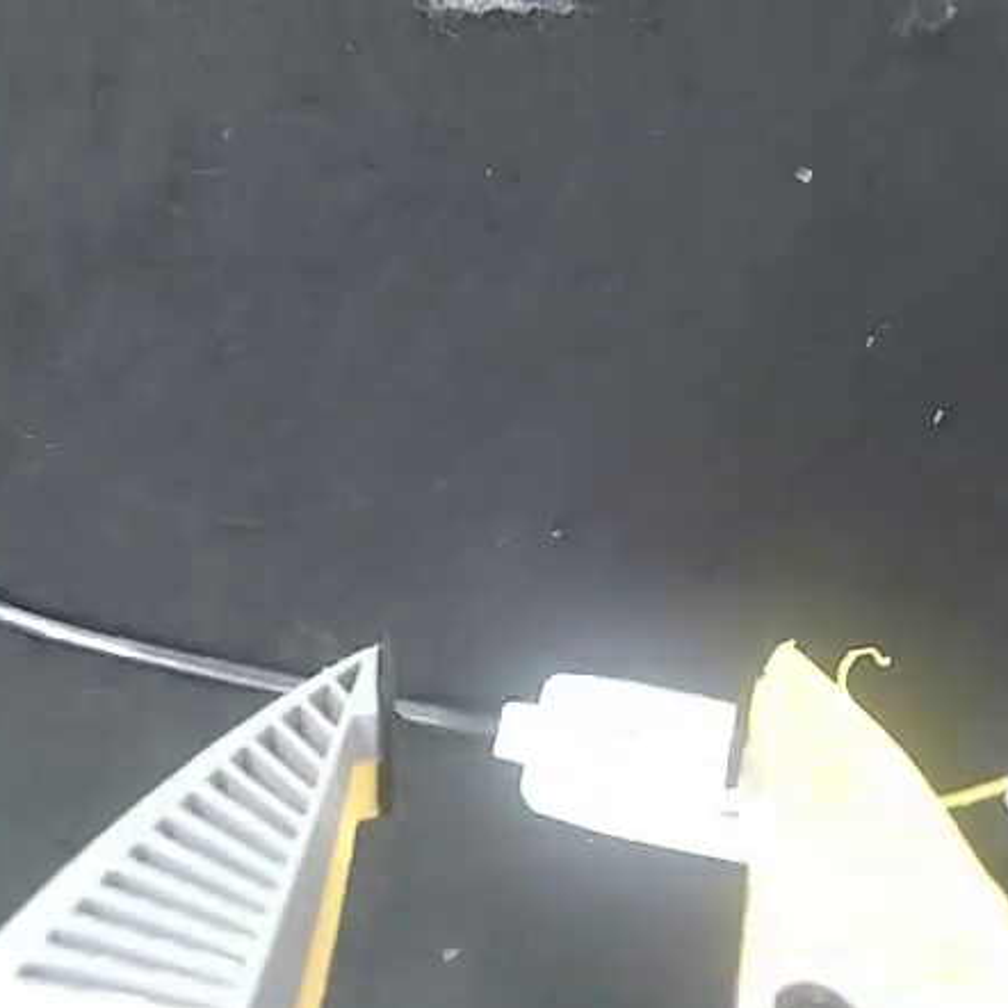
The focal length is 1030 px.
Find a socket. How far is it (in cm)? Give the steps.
Location: (621, 751)
Opposite edges: (616, 837), (646, 684)
Apparent span = √((646 − 616)² + (837 − 684)²) = 156 px
True span ≈ 3.0 cm
Depth = focal length × true span ÷ apparent span = 1030 × 3.0 ÷ 156 = 19.8 cm
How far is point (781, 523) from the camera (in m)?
0.23
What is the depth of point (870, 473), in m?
0.24
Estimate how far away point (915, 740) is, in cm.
22.9
